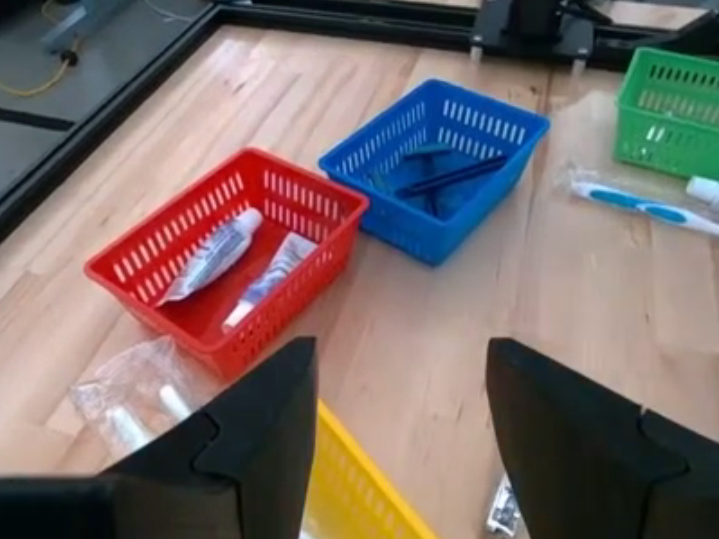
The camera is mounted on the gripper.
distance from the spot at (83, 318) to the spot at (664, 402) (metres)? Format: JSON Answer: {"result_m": 0.37}
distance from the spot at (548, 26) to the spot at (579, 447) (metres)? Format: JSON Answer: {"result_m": 0.61}
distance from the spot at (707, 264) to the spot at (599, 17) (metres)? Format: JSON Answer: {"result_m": 0.33}
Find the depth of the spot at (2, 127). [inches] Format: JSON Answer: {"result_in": 80}
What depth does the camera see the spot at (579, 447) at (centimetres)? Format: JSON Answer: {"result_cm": 7}
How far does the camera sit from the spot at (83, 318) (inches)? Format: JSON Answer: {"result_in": 15}
